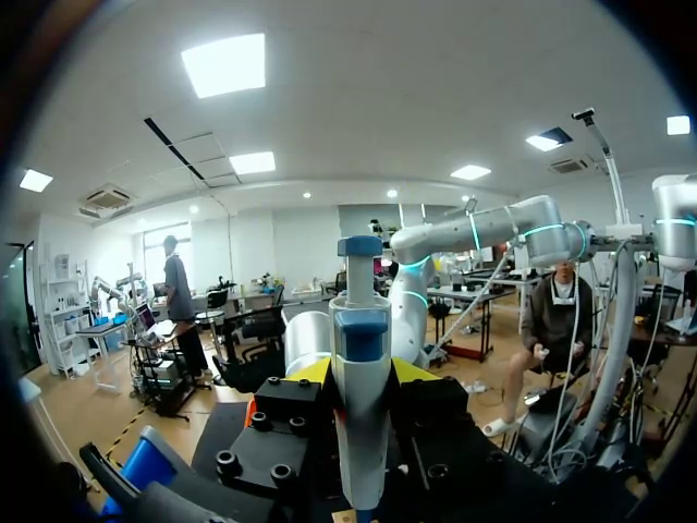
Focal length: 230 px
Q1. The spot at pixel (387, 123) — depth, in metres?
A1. 2.175 metres.

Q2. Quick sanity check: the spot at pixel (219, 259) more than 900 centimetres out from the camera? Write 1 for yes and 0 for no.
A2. 0

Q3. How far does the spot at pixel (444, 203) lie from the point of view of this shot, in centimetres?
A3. 606.0 centimetres.

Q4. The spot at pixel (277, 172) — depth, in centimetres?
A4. 319.5 centimetres.

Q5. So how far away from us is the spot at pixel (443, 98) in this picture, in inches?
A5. 64.7 inches.

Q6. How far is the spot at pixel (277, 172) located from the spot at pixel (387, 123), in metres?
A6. 1.889 metres.

